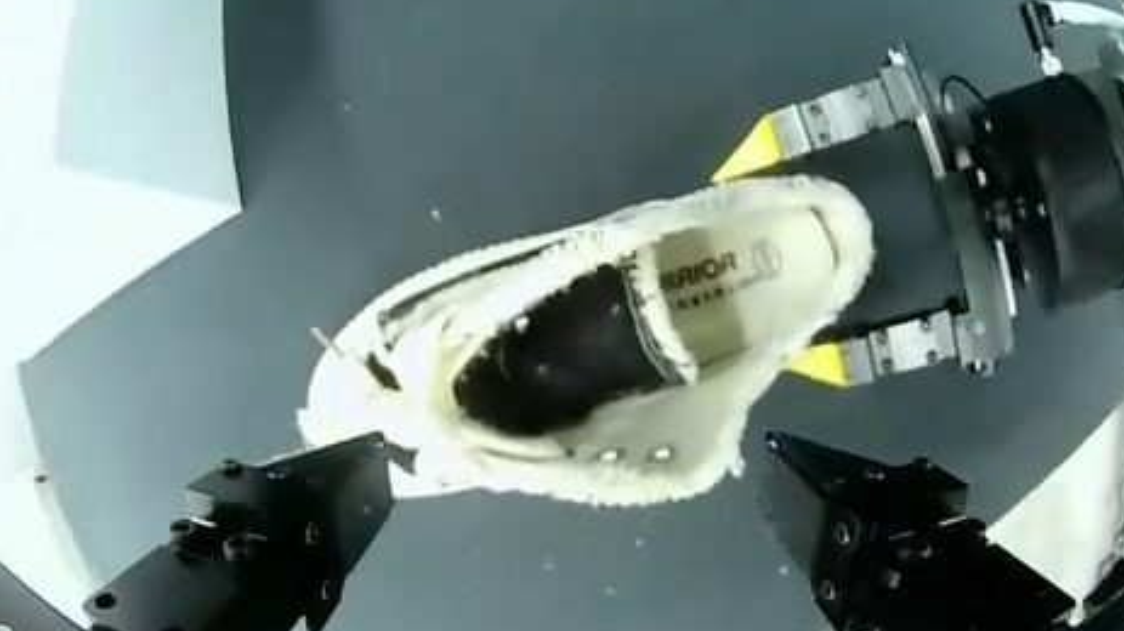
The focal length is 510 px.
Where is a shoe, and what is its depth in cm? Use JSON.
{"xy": [588, 360], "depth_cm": 17.6}
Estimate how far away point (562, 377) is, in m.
0.179
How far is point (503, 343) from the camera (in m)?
0.183
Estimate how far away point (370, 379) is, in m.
0.188
